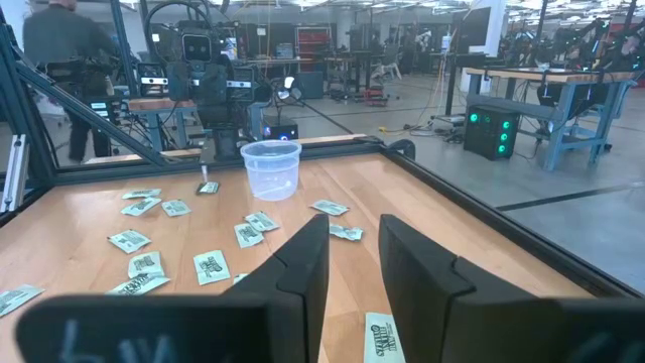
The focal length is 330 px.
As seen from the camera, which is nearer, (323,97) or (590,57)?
(590,57)

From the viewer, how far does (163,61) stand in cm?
54.1

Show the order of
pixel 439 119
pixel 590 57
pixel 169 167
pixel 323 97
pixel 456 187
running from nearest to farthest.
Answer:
pixel 456 187, pixel 169 167, pixel 590 57, pixel 439 119, pixel 323 97

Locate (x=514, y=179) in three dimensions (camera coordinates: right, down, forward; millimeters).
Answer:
(1565, 4, 2665)

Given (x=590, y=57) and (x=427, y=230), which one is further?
(x=590, y=57)

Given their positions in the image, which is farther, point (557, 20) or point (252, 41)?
point (252, 41)

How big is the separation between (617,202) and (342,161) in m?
2.517

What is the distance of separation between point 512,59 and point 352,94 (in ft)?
6.461

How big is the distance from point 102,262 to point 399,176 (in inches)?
20.29

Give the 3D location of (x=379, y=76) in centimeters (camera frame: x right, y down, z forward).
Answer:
(76.7, -138.4, 440.9)

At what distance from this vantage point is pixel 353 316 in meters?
0.323

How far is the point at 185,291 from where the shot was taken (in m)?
0.359

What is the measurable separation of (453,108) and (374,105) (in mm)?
985

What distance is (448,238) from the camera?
17.64 inches

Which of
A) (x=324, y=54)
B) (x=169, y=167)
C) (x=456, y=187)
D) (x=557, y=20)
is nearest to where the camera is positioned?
(x=456, y=187)

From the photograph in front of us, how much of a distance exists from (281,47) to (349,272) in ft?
12.769

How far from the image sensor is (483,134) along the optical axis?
3168 millimetres

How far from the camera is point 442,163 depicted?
3.068m

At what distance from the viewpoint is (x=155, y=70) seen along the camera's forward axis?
564 mm

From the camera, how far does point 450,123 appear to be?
3811mm

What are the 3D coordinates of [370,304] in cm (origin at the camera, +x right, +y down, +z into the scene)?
(4.9, 12.8, 33.7)

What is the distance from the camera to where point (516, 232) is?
0.434 metres

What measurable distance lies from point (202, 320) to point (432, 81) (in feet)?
15.952
